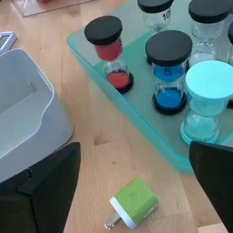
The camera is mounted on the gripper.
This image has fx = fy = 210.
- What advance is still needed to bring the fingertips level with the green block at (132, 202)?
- 6.4 centimeters
